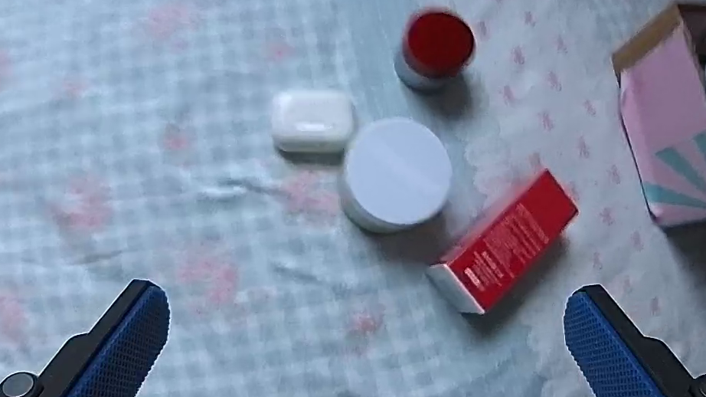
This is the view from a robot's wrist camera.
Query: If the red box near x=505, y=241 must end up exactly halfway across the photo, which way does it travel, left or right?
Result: left
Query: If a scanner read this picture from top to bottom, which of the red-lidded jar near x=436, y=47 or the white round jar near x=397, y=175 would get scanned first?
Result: the red-lidded jar
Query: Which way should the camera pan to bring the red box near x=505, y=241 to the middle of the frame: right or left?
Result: right
